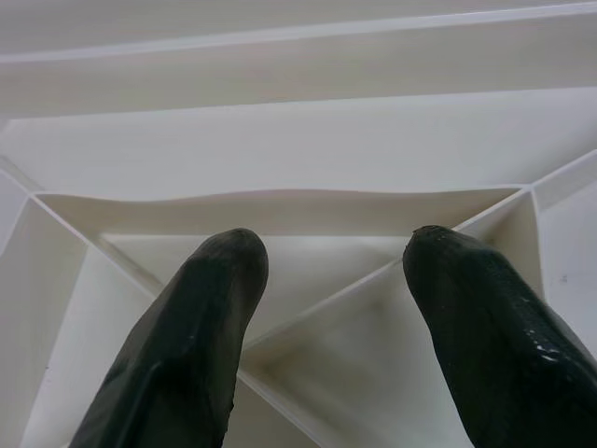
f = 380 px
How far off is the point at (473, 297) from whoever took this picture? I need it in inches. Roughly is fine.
around 3 inches
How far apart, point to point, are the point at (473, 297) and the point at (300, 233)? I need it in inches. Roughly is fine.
around 3 inches
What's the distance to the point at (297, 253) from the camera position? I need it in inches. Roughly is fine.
around 6 inches
